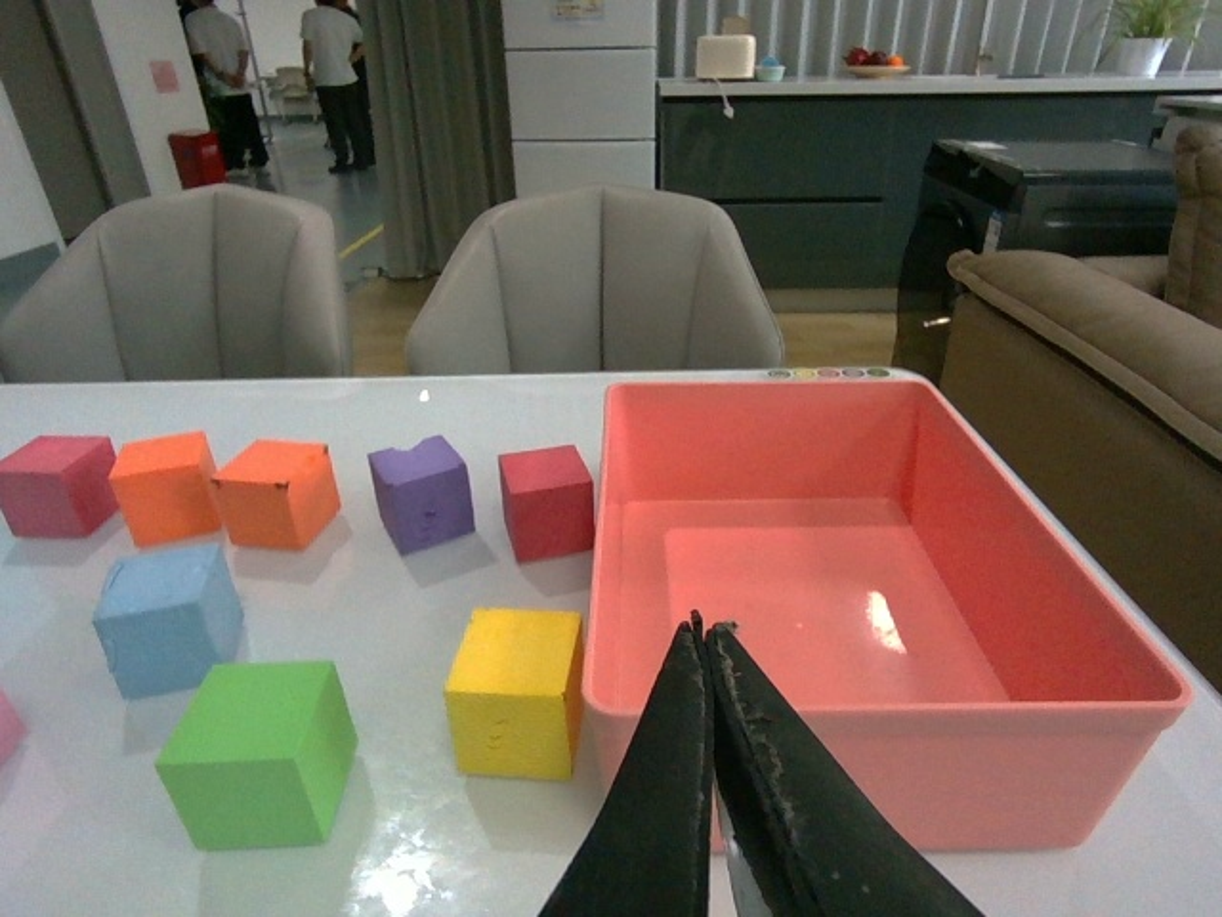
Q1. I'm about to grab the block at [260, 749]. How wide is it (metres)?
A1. 0.093

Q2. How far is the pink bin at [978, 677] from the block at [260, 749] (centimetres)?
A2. 38.9

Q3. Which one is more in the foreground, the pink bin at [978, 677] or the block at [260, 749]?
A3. block

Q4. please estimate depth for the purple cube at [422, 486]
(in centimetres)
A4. 55.0

